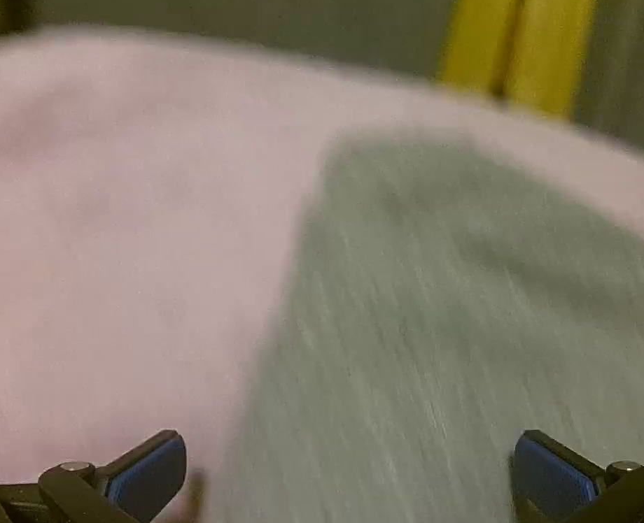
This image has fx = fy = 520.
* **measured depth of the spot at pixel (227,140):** 403mm
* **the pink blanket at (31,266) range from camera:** 270mm
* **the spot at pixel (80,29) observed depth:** 1426mm
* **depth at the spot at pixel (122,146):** 386mm
